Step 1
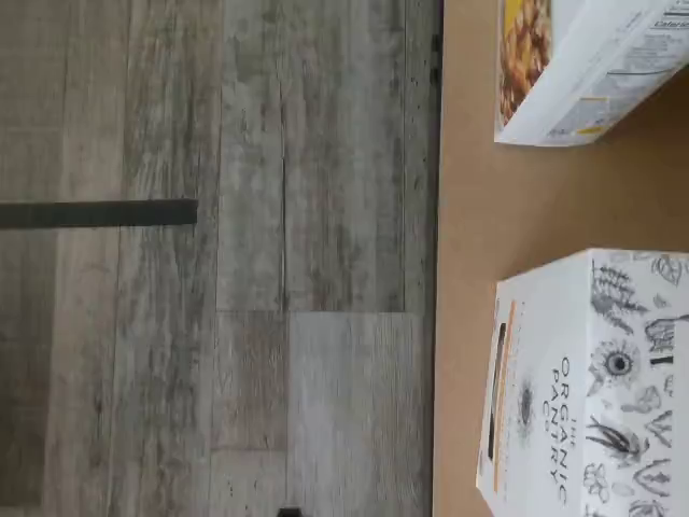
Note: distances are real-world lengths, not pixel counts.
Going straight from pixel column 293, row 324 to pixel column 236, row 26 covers 22.6 centimetres.
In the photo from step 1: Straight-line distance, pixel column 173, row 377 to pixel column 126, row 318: 5.5 centimetres.
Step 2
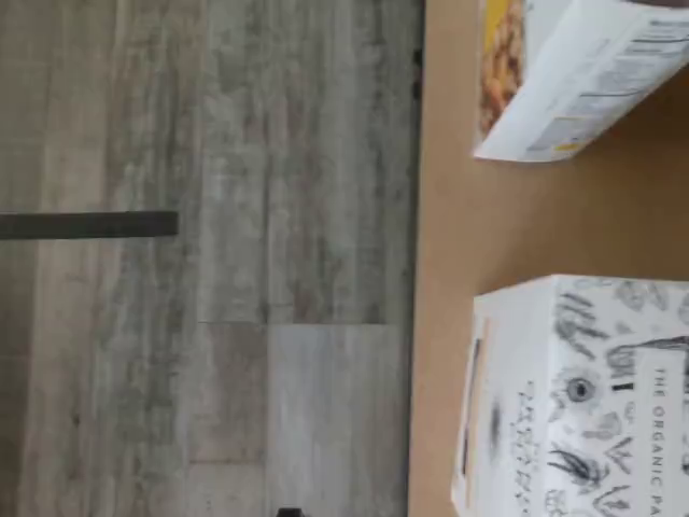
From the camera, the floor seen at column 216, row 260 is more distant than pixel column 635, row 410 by 27.1 centimetres.
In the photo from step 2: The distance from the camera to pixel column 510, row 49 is 28.3 centimetres.
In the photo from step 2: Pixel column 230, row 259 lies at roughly 46.6 centimetres from the camera.
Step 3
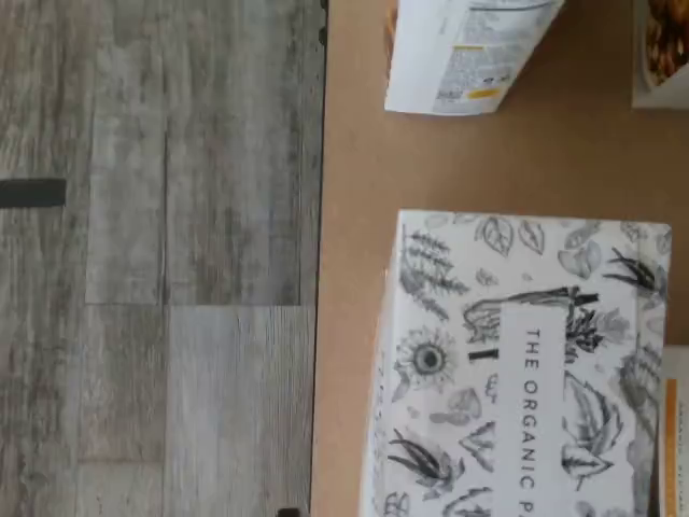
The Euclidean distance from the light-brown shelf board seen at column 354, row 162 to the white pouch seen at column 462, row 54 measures 9.7 centimetres.
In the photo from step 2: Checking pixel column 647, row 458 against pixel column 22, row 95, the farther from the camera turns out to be pixel column 22, row 95.
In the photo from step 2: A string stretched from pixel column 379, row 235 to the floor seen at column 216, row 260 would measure 11.8 centimetres.
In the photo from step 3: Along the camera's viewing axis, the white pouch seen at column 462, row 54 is 25.8 centimetres out.
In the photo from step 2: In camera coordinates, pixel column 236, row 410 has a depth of 45.5 centimetres.
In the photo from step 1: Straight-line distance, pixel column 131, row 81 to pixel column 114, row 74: 1.4 centimetres.
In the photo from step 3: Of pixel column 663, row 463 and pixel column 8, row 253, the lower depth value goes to pixel column 663, row 463.
